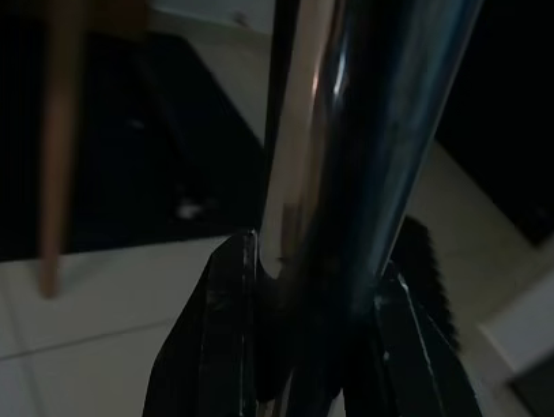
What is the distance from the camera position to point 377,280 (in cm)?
7.2

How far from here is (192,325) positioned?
0.245 feet

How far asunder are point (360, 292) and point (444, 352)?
0.047ft

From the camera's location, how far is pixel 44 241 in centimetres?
81.6

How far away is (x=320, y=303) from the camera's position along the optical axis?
7.1 cm

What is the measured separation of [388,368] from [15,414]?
82.3cm

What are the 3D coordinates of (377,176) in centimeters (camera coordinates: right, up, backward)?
(1.1, 0.4, -6.1)

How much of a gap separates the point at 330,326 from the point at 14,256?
0.92m

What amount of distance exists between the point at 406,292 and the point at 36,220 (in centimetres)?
95.9

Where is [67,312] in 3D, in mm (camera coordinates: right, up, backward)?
(-336, -167, -865)

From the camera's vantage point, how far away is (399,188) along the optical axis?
0.207ft

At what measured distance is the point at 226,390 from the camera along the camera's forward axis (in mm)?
64

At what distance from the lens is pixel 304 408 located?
8.5 cm

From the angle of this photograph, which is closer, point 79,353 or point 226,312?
point 226,312

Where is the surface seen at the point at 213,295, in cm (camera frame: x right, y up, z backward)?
(-0.9, -1.2, -7.7)

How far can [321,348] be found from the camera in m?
0.08

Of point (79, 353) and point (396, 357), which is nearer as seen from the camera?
point (396, 357)

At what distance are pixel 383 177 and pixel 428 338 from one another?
2.6 centimetres

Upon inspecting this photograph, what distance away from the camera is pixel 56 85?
0.67 m

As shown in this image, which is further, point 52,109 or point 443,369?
point 52,109

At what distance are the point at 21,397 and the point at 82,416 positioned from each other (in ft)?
0.29
